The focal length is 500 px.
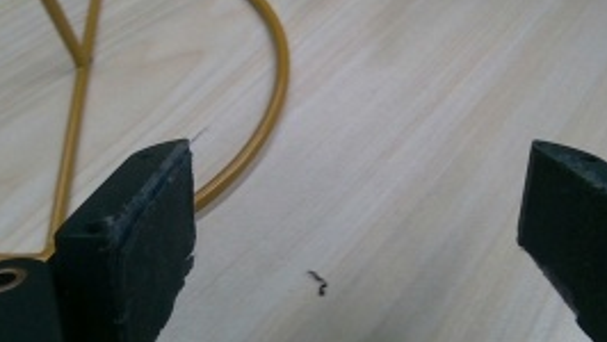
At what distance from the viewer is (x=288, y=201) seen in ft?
0.54

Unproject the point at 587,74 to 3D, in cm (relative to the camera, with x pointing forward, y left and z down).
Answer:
(19.6, -11.6, -4.0)

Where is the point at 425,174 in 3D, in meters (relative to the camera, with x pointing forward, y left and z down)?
(0.170, -0.042, 0.001)

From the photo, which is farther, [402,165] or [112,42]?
[112,42]

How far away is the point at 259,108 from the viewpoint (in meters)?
0.18

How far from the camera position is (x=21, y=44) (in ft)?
0.66

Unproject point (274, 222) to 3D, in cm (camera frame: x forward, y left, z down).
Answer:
(16.0, 0.9, 1.6)

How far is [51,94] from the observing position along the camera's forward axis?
7.38 inches

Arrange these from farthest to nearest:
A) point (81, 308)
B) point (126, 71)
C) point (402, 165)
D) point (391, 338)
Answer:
point (126, 71)
point (402, 165)
point (391, 338)
point (81, 308)

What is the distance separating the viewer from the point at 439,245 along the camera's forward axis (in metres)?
0.16

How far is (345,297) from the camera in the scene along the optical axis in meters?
0.15

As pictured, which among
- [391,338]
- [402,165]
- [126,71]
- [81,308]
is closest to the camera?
[81,308]

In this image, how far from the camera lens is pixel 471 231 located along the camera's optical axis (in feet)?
0.52

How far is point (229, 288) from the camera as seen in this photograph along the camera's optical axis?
0.15m

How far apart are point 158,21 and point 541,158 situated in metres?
0.17

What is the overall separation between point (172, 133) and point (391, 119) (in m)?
0.08

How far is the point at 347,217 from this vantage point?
0.16 metres

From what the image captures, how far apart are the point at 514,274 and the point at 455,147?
0.05m

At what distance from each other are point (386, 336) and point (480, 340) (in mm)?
26

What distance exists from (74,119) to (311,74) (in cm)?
9.0

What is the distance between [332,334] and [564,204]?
0.256 ft

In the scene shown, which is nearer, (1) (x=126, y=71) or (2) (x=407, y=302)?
(2) (x=407, y=302)

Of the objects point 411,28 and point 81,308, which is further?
point 411,28
